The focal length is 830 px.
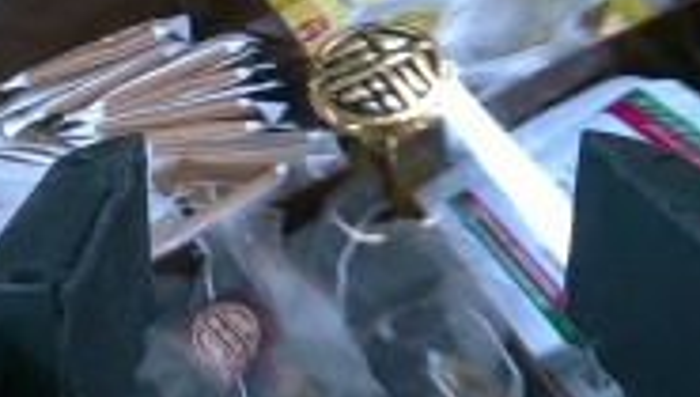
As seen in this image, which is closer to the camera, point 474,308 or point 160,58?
point 474,308

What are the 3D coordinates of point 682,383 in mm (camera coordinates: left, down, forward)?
(-32, 18, 83)

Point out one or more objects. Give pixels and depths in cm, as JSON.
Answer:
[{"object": "gold knob", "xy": [380, 81], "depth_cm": 23.1}, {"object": "round red label", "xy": [225, 338], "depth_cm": 18.7}, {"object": "brown-tipped paper sticks", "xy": [141, 85], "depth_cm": 25.5}]

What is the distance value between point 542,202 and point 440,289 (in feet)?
0.149

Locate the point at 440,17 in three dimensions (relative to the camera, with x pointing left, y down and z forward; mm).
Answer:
(-27, -55, 247)

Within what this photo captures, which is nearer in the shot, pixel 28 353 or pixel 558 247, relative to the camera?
pixel 28 353

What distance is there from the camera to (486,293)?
192mm

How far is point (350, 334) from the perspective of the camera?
187 mm

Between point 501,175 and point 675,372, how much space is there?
14.2 cm

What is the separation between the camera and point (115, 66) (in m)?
0.259

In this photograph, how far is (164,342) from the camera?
19.3 centimetres

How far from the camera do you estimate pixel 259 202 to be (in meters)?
0.210

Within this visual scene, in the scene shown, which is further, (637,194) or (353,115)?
(353,115)

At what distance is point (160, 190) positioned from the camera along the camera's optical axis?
215 millimetres

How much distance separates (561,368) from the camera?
19.7cm

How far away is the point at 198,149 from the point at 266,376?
69 millimetres

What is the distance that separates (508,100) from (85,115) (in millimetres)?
127

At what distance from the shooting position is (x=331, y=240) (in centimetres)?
20.1
